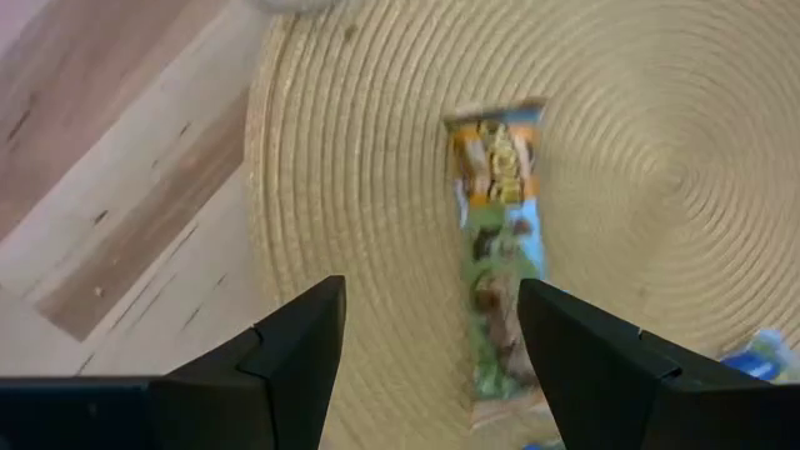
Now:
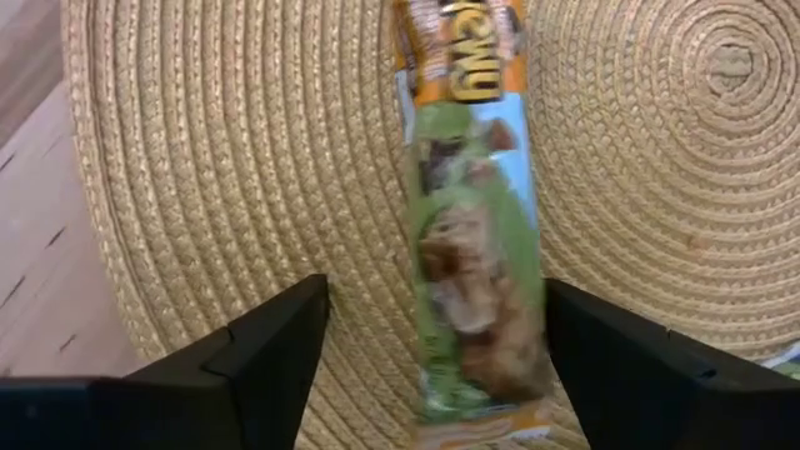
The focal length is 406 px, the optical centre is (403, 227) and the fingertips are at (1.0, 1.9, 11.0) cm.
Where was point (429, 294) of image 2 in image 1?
[479, 321]
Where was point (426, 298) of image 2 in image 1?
[477, 323]
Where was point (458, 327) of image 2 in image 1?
[497, 341]
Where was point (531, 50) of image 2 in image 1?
[541, 169]
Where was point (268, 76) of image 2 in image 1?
[373, 178]
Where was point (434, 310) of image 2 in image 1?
[483, 331]
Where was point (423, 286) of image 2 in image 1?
[475, 317]
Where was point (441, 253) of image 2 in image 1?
[488, 296]
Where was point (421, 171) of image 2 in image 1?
[473, 246]
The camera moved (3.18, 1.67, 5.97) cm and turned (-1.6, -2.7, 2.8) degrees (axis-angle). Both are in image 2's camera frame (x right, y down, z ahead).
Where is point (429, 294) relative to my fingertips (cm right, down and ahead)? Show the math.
Same point in image 1: (479, 321)
Lens distortion: small
With the camera's turn undone = (479, 321) rotated by (1.6, 2.7, -2.8) degrees = (503, 306)
Shift in x = 503 - 429 = 74 px
Pixels from centre = 503 - 403 = 100 px
Depth = (focal length · move right - pixels from centre · move ahead) / shift = (406 · 3.18 - 100 · 5.97) / 74 = (1291.08 - 597) / 74 = 694.08 / 74 = 9.4 cm
Right of the camera = (x - centre x) · depth / focal length = (429 - 403) · 9.4 / 406 = 0.6 cm
Down from the camera = (y - centre y) · depth / focal length = (294 - 227) · 9.4 / 406 = 1.6 cm
Offset = (right, down, depth) - fingertips = (0.6, 1.6, 9.4) - (1.0, 1.9, 11.0) = (-0.4, -0.3, -1.6) cm
Would closing now pinch that exact spot? yes
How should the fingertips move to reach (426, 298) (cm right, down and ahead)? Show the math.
Same point in image 1: (477, 323)
Lens distortion: small
With the camera's turn undone = (477, 323) rotated by (1.6, 2.7, -2.8) degrees = (501, 308)
Shift in x = 501 - 426 = 75 px
Pixels from centre = 501 - 403 = 98 px
Depth = (focal length · move right - pixels from centre · move ahead) / shift = (406 · 3.18 - 98 · 5.97) / 75 = (1291.08 - 585.06) / 75 = 706.02 / 75 = 9.4 cm
Right of the camera = (x - centre x) · depth / focal length = (426 - 403) · 9.4 / 406 = 0.5 cm
Down from the camera = (y - centre y) · depth / focal length = (298 - 227) · 9.4 / 406 = 1.6 cm
Offset = (right, down, depth) - fingertips = (0.5, 1.6, 9.4) - (1.0, 1.9, 11.0) = (-0.5, -0.3, -1.6) cm
Would closing now pinch that exact spot? yes
